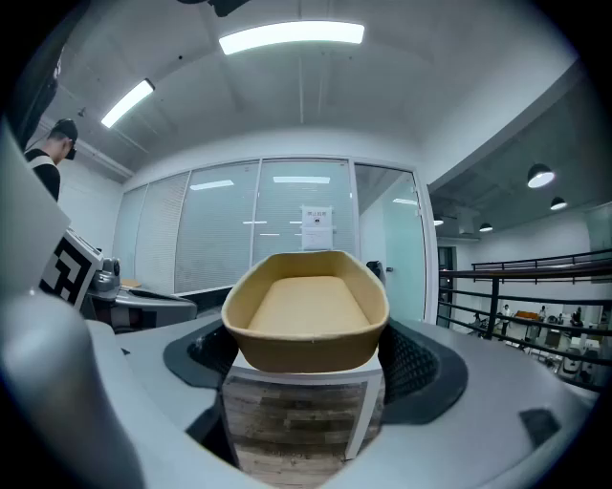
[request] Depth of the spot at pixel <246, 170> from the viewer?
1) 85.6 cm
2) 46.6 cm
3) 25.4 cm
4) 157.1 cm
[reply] 4) 157.1 cm
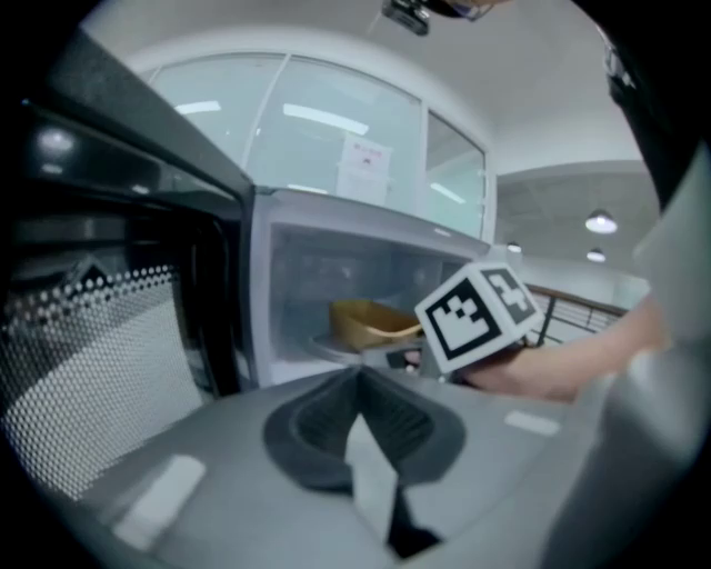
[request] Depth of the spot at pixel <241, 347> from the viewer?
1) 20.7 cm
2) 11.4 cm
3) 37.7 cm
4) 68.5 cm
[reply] 2) 11.4 cm
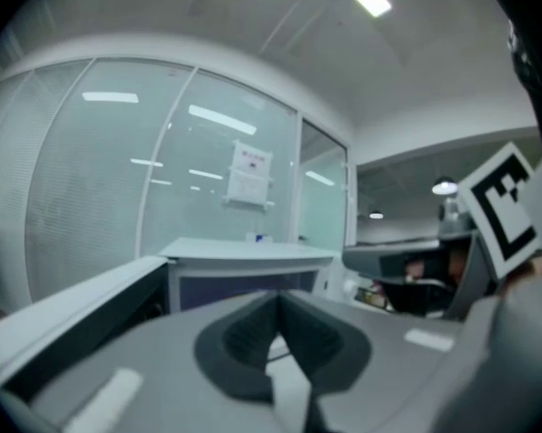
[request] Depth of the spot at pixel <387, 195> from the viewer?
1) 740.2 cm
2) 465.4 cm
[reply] 2) 465.4 cm
